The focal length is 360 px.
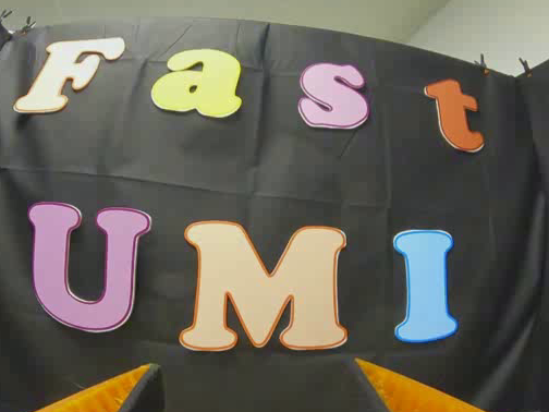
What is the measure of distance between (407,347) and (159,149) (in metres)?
0.736

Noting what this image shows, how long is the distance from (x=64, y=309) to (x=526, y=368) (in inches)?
43.99

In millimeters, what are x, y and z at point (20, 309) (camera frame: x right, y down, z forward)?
(-571, 262, 600)

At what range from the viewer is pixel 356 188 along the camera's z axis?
2.483 feet

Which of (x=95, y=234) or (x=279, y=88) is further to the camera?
(x=279, y=88)

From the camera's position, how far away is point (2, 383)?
0.560 m

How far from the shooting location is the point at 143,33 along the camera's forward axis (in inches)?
32.94

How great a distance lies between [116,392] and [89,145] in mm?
745

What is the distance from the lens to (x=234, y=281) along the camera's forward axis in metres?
0.658

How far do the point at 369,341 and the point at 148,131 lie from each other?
71.2 cm

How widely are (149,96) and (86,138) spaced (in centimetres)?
19.1

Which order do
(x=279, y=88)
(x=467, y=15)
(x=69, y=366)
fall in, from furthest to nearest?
(x=467, y=15)
(x=279, y=88)
(x=69, y=366)

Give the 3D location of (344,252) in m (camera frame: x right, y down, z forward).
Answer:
(0.148, 0.109, 0.712)

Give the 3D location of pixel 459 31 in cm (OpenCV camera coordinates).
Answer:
(115.6, -122.6, 168.0)

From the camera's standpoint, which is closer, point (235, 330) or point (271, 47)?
point (235, 330)

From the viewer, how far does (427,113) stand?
84.1cm

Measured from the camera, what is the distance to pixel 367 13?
2.065 m

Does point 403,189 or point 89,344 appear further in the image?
point 403,189

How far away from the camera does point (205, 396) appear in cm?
60.3

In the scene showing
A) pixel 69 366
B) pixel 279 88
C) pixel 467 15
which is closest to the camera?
pixel 69 366

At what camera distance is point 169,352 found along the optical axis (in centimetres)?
61.3

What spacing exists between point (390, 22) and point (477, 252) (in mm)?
2137

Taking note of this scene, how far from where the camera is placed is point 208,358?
0.619 m
